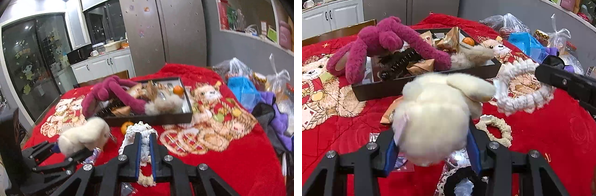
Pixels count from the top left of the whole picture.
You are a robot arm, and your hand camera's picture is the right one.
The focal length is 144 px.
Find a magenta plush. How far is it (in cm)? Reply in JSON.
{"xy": [380, 41], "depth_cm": 22.4}
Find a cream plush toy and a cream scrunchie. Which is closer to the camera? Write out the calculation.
Cream plush toy: pixel (434, 111), depth ≈ 8.0 cm
Cream scrunchie: pixel (497, 127), depth ≈ 21.2 cm
Comparison: 8.0 < 21.2
Answer: cream plush toy
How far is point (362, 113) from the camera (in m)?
0.22
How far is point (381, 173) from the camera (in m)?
0.06
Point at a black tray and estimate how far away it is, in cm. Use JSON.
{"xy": [380, 88], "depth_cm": 23.0}
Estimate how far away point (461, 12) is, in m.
1.31
